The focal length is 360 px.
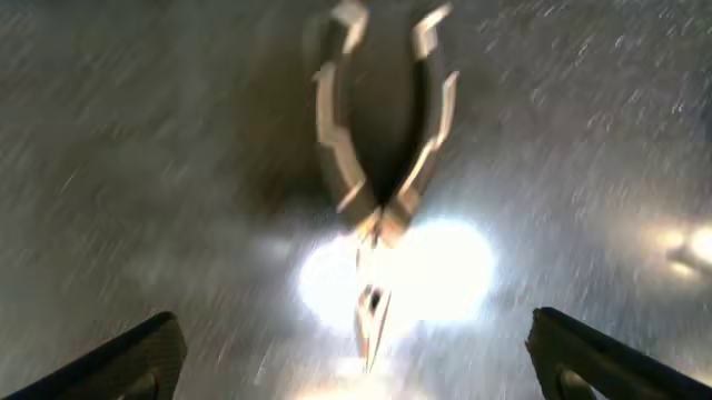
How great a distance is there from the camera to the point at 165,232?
0.17 m

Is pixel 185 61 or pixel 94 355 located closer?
pixel 94 355

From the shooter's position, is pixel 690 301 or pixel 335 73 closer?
pixel 335 73

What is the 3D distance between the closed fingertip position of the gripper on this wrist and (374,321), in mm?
89

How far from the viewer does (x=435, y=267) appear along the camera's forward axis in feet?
0.59

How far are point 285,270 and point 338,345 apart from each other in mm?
48

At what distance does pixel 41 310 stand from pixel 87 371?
0.15 meters

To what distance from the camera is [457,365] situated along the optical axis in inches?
7.47

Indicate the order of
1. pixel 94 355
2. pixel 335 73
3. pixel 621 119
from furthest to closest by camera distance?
pixel 621 119
pixel 335 73
pixel 94 355

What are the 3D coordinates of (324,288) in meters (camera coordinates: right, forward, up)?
(-0.012, 0.179, -0.043)

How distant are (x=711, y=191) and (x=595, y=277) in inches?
2.71

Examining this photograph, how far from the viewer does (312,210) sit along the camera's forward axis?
17.1 centimetres

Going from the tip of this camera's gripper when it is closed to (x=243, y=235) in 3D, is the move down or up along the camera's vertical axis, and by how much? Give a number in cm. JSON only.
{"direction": "up", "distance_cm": 2.0}

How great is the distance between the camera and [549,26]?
159mm

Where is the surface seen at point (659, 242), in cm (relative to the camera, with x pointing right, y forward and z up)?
(15.8, 18.1, -2.1)

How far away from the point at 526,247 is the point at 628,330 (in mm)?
76

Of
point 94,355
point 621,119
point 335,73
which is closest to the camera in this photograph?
point 94,355

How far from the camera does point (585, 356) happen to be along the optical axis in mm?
71

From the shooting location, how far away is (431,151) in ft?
0.52

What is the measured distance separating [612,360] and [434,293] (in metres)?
0.12

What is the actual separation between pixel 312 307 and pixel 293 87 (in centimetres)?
10.6

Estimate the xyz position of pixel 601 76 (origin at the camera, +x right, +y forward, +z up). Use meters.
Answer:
(0.117, 0.164, 0.058)

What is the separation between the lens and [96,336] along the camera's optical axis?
0.18 m

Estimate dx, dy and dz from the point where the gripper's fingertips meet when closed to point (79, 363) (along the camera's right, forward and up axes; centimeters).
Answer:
(-5.4, -2.5, 0.3)

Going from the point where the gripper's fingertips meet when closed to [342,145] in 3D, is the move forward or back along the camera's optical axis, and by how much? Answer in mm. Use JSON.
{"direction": "forward", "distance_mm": 54}

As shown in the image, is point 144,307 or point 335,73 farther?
point 144,307

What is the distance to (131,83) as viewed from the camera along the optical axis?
0.16 meters
